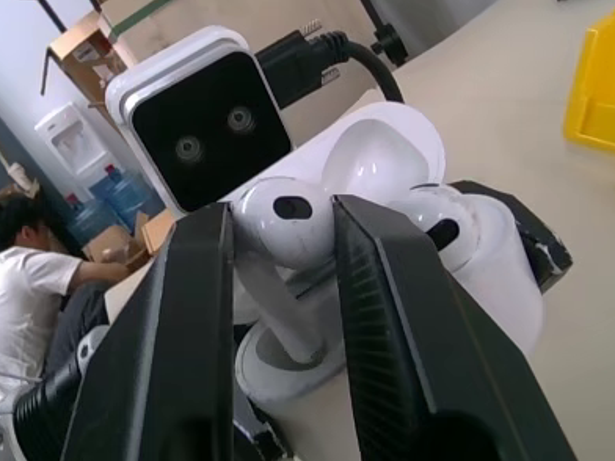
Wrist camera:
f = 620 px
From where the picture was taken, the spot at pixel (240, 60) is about eighteen centimetres away.
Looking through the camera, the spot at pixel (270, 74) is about twenty centimetres away.
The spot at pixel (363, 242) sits eight centimetres from the camera.
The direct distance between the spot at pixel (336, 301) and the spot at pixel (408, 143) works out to six centimetres.
